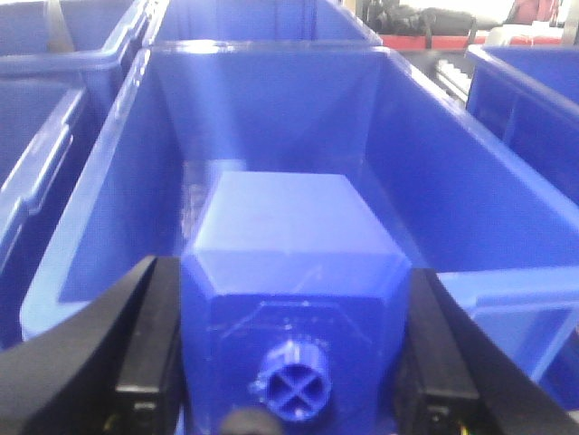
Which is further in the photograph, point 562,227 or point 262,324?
point 562,227

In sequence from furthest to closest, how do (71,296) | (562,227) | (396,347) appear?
1. (562,227)
2. (71,296)
3. (396,347)

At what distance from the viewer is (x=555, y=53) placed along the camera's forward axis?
68.0 cm

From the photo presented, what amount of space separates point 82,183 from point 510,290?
0.950ft

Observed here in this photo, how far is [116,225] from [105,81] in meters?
0.26

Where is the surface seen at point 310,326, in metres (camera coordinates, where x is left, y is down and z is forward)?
(-0.006, 0.022, 0.077)

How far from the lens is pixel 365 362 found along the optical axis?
0.08m

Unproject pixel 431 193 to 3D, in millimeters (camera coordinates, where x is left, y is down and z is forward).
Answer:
(-166, -5, 487)

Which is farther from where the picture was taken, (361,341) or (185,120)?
(185,120)

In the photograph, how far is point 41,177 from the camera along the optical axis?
1.133 feet

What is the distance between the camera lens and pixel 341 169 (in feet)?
2.23

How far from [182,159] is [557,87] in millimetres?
593

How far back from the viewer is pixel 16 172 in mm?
346

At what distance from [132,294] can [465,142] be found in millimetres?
393

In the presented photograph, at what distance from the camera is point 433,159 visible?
0.48 meters

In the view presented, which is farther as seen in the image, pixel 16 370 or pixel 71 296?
pixel 71 296

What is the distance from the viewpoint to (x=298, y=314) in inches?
2.98

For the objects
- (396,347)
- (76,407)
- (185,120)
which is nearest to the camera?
(76,407)

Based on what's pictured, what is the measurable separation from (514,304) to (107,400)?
248mm

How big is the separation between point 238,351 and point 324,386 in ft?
0.05

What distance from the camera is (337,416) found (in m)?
0.08

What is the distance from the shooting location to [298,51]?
24.72 inches

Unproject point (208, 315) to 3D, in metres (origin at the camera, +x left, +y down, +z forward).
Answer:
(0.012, 0.020, 0.076)
